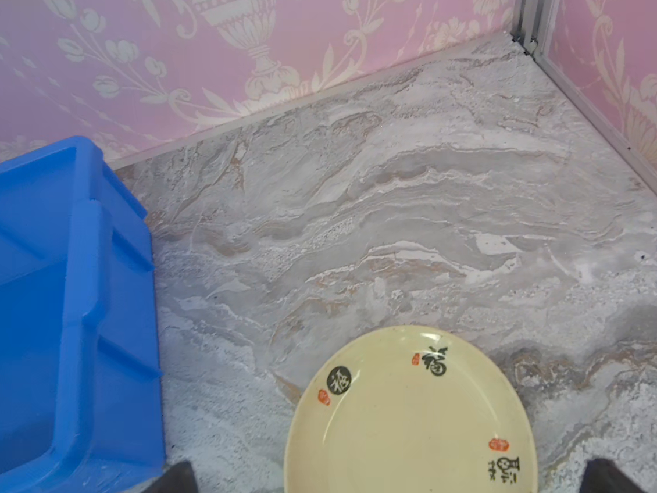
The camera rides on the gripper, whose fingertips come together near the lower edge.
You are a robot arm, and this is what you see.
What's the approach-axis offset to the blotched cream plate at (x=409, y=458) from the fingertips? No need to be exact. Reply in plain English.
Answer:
Close to 11cm.
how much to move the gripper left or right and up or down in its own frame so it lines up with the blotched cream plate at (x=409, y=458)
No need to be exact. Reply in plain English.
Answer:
Shift 1cm right and 13cm down.
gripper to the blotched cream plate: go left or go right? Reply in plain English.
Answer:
Easy: right.
